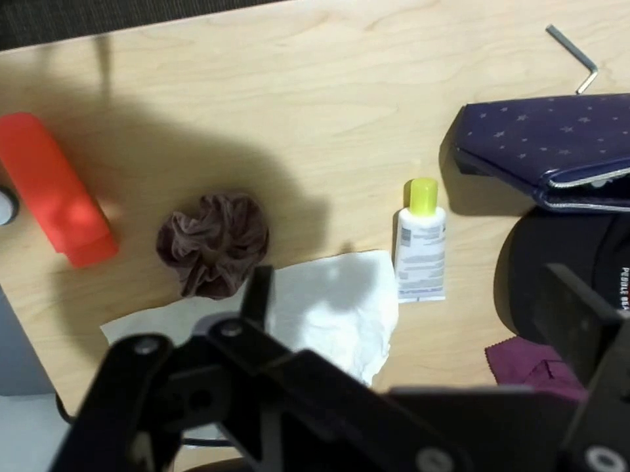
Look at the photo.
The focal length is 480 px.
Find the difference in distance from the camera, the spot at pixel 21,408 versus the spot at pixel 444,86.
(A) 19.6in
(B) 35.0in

B

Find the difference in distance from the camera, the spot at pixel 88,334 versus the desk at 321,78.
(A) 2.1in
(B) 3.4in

B

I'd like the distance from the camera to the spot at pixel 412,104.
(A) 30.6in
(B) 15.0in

B

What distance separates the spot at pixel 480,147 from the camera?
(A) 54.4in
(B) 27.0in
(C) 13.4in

C

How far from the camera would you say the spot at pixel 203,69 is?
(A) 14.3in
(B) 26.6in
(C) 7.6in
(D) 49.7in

A

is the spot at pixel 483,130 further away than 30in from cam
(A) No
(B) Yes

A

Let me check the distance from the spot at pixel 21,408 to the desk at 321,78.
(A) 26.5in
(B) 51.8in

B

